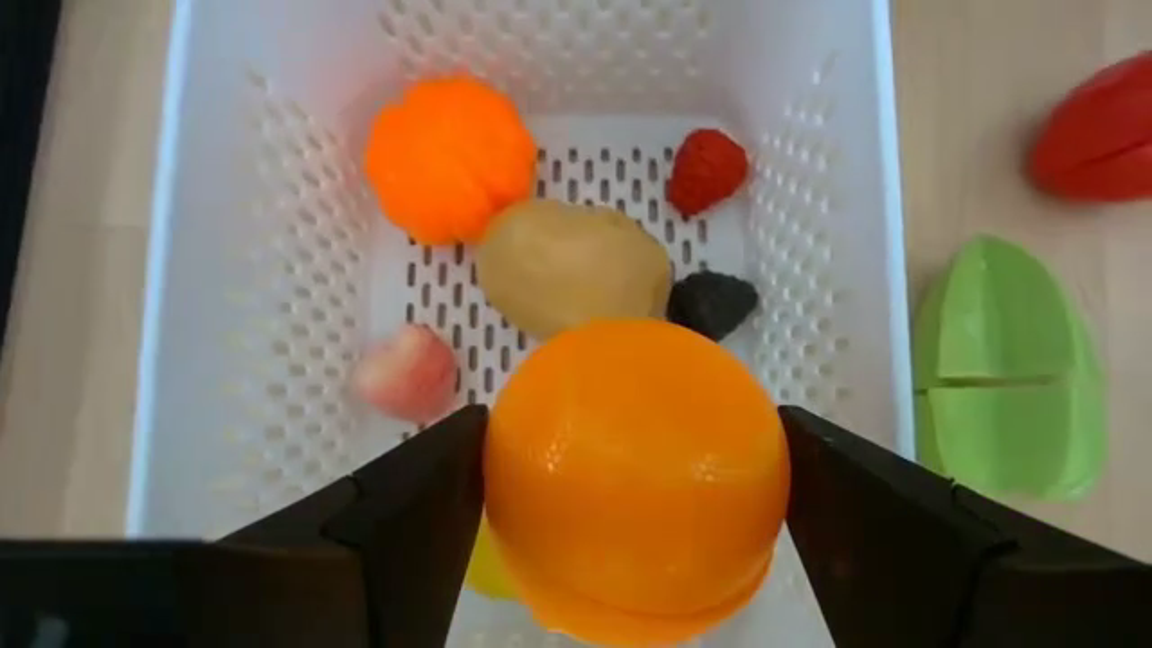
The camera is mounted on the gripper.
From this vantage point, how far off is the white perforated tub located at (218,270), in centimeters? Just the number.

13.6

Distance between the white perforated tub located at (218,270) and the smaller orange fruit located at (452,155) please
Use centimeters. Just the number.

6.6

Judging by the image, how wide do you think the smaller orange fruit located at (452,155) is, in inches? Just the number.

2.0

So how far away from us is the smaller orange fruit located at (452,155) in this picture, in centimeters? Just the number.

16.3

